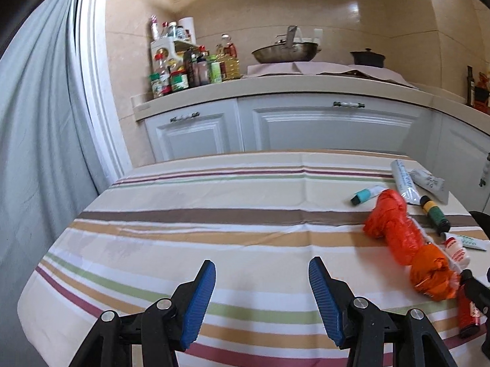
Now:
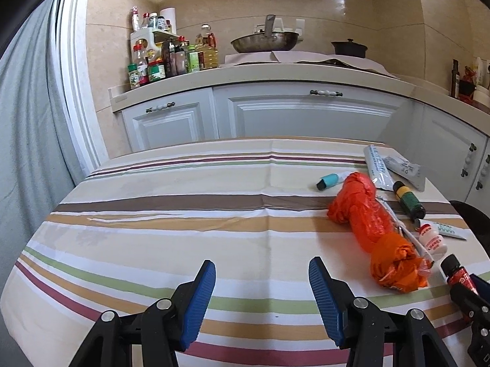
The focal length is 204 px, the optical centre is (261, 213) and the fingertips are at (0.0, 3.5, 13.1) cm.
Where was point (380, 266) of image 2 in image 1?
[418, 275]
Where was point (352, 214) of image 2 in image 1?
[388, 229]
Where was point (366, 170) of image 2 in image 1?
[393, 184]
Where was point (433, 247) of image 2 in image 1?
[458, 259]
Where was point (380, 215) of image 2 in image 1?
[413, 230]
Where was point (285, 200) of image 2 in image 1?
[322, 215]
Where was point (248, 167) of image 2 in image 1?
[281, 181]
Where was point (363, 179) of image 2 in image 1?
[396, 196]
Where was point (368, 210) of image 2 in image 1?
[403, 226]
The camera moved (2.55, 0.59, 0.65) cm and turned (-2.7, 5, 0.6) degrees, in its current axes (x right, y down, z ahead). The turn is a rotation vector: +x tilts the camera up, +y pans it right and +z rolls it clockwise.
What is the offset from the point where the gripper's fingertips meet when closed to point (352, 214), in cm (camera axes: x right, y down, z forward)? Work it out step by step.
In image 1: (388, 229)
Lens distortion: too large to triangulate
Estimated depth ~ 17.8 cm
Right of the camera ~ 8.5 cm
Down from the camera ~ 0.1 cm
Offset = (right, down, depth) - fingertips = (8.5, 0.1, 17.8) - (0.0, 3.5, 13.1) = (8.5, -3.4, 4.7) cm
Between the fingers? no
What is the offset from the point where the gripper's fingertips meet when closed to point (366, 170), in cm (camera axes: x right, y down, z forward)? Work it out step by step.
In image 1: (393, 184)
Lens distortion: too large to triangulate
Estimated depth ~ 30.5 cm
Right of the camera ~ 17.6 cm
Down from the camera ~ -7.2 cm
Offset = (right, down, depth) - fingertips = (17.6, -7.2, 30.5) - (0.0, 3.5, 13.1) = (17.6, -10.7, 17.4) cm
Between the fingers? no
